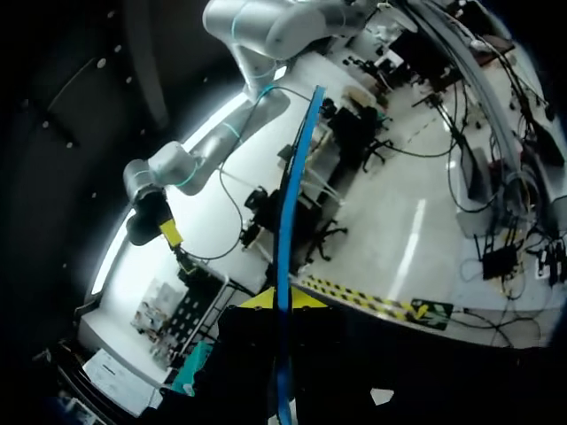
what is distance of the spot at pixel x=159, y=241 to the camera
Give it in meters. Answer in JSON.
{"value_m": 2.56}

How far does the camera sit from the spot at pixel x=280, y=127 in meters? Answer in JSON.
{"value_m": 3.43}

Which one is farther, camera-wise: the spot at pixel x=142, y=112 or the spot at pixel x=177, y=266? Answer in JSON.
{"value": "spot at pixel x=177, y=266"}

How far is the spot at pixel x=177, y=266 located from the spot at pixel x=252, y=230 in meters? Answer in JSON.
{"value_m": 1.39}

From the camera's point of view, how much farther is the spot at pixel x=252, y=230 than the spot at pixel x=437, y=169 in meters? Answer in JSON.
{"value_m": 1.30}

Camera distance of the spot at pixel x=258, y=286 in meters? Answer in JSON.
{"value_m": 2.88}

